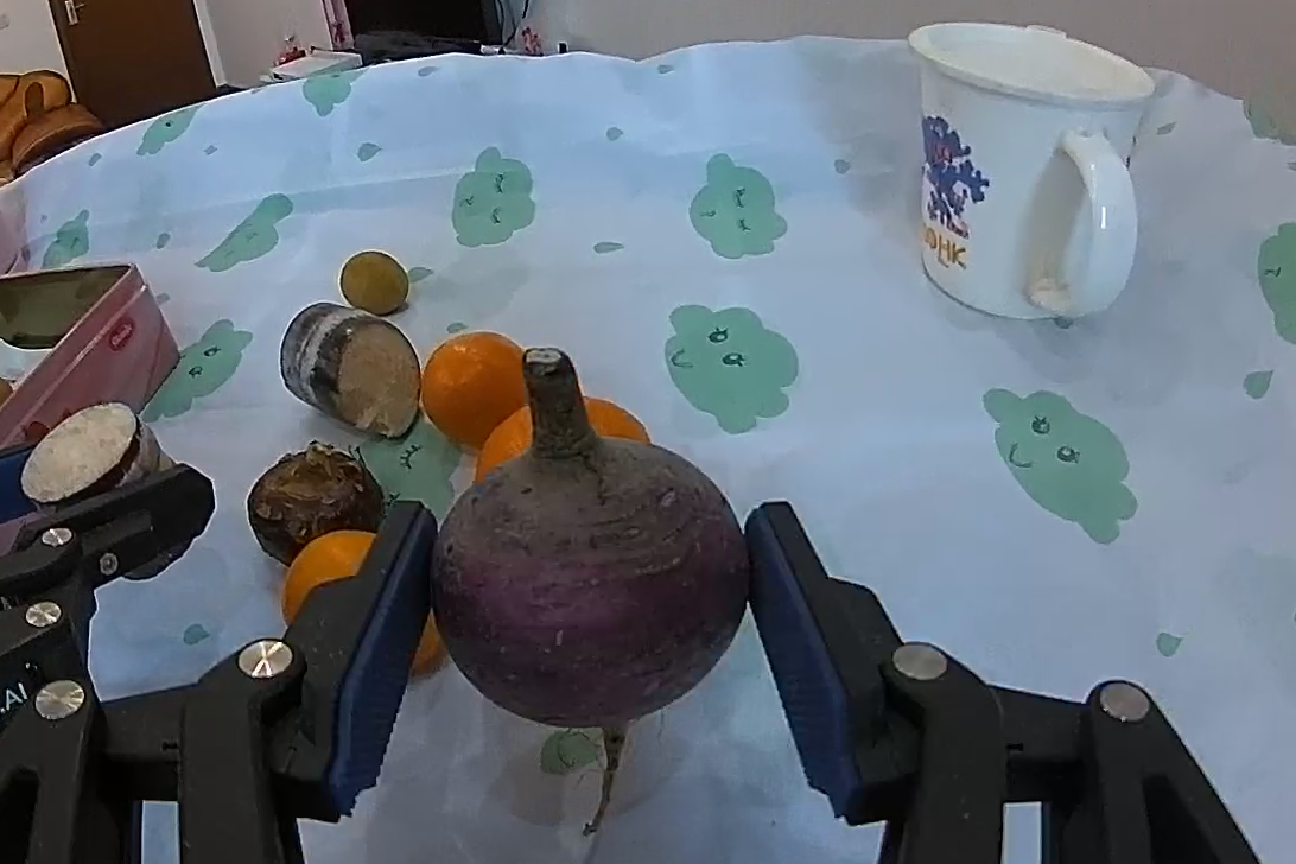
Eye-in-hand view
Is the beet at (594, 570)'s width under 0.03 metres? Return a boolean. False
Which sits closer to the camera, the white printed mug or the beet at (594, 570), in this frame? Pretty sure it's the beet.
